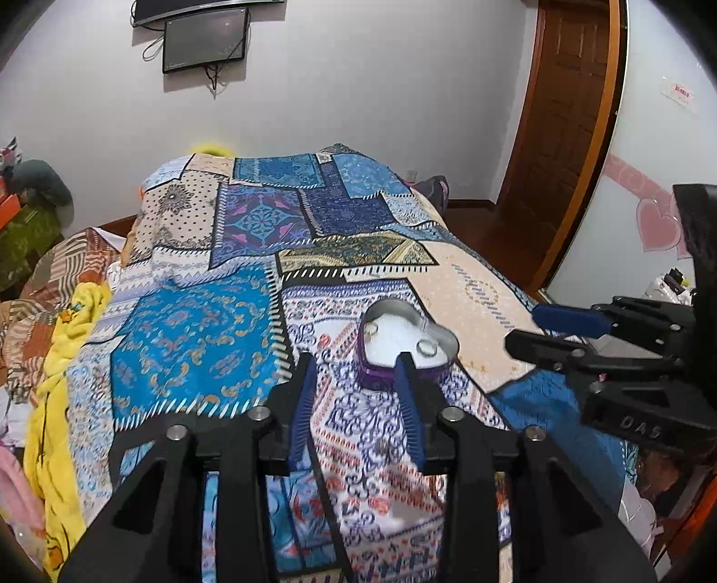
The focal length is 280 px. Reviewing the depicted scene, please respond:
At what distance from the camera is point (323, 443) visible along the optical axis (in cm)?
20.7

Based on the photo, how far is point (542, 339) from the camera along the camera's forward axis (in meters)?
0.121

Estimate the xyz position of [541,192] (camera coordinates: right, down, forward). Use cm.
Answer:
(127.0, -68.1, 155.1)

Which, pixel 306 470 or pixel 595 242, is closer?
pixel 306 470

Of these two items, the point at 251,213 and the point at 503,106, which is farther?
the point at 503,106

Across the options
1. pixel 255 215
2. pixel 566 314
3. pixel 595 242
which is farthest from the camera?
pixel 595 242

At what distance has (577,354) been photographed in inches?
3.97

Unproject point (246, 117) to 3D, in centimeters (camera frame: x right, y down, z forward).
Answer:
(-55.1, -85.6, 111.1)

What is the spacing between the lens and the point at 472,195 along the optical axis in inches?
79.73

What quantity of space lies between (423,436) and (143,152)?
1.593 metres

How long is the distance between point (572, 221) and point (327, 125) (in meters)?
1.288

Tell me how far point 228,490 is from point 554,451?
0.277 ft

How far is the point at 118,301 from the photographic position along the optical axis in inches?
13.78

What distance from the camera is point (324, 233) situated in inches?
21.22

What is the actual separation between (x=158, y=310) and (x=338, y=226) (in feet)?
1.295

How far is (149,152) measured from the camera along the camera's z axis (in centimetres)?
97.8

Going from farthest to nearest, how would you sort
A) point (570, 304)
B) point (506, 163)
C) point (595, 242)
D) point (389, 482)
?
point (506, 163) → point (570, 304) → point (595, 242) → point (389, 482)

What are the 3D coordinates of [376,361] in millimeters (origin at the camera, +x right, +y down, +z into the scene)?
(16, 61, 239)

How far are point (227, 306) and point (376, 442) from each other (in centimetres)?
23.2

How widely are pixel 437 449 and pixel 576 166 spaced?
1940mm

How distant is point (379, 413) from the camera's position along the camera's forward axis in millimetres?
220

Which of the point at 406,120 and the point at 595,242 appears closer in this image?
the point at 595,242

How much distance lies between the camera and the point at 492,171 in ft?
6.289
